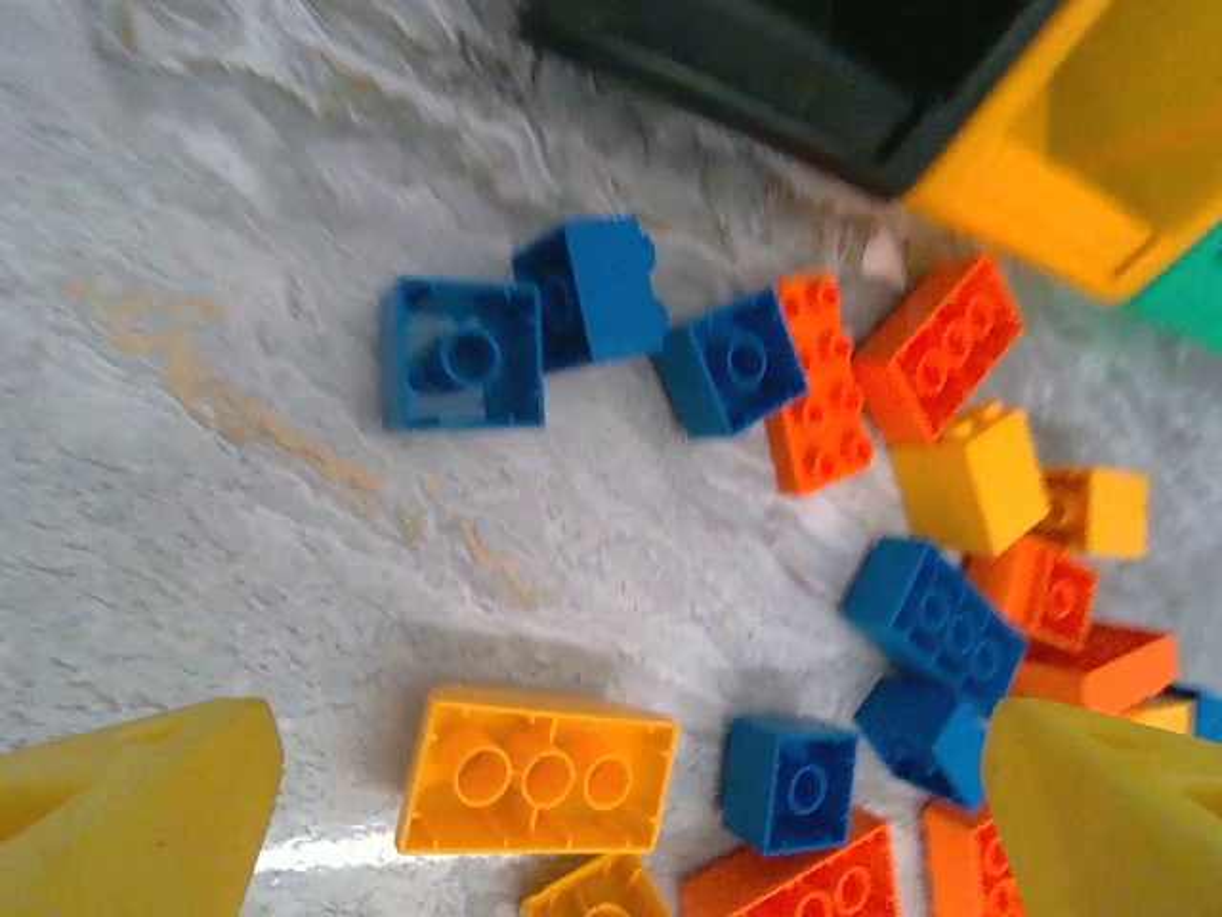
With image rows numbered from the top starting at zero, is the row number of the red-orange brick at x=936, y=346 smaller than that of the upturned yellow-orange flat brick at x=539, y=774?
Answer: Yes
Sweeping across the picture rightward, which of the red-orange brick at x=936, y=346 or the upturned yellow-orange flat brick at x=539, y=774 gets touched last?
Answer: The red-orange brick
Looking through the camera, which side of the blue square brick at x=789, y=778 does the upturned yellow-orange flat brick at x=539, y=774 not sit on, left or right?
Answer: Right
